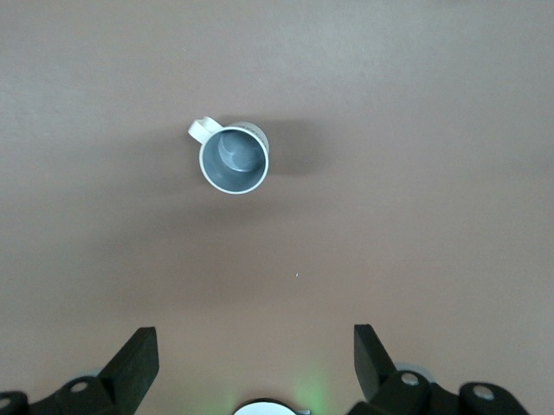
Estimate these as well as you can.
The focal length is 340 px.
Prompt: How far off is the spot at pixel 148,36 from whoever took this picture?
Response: The spot at pixel 148,36 sits about 43.7 centimetres away.

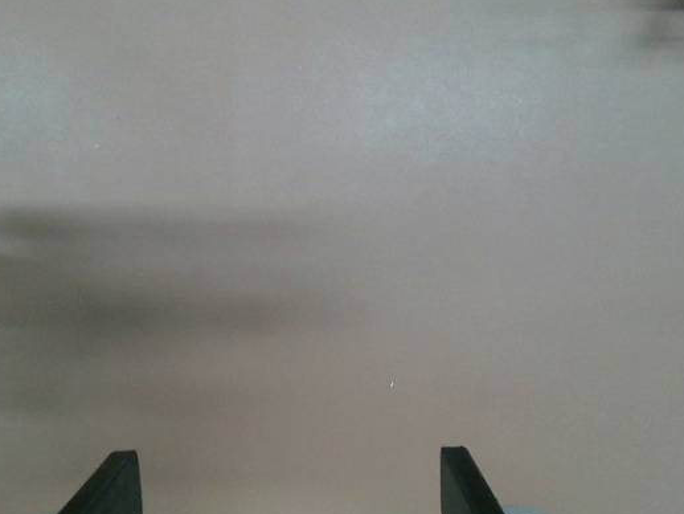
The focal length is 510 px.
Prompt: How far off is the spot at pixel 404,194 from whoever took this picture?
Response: The spot at pixel 404,194 sits about 57.2 centimetres away.

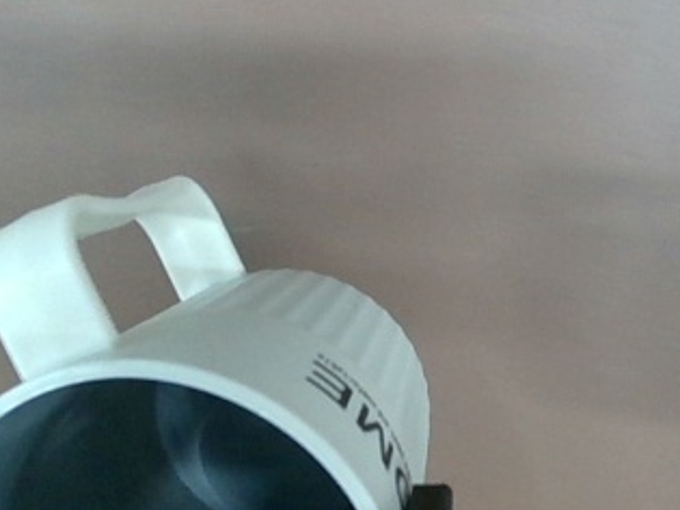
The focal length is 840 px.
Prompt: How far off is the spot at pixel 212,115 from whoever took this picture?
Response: The spot at pixel 212,115 sits about 34.6 centimetres away.

